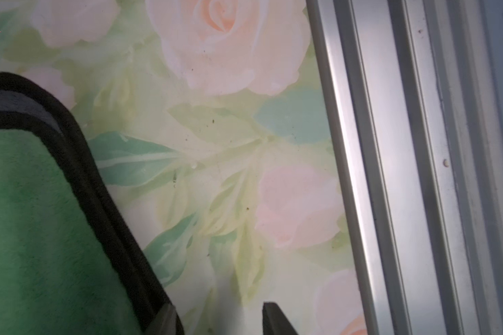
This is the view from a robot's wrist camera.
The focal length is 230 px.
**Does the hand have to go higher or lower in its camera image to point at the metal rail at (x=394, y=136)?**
Up.

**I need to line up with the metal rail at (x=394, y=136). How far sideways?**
3.8 inches right.

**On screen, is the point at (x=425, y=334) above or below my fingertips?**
Below.

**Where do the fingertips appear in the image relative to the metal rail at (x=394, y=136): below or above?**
Below.

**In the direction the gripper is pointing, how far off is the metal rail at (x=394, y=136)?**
2.3 inches.

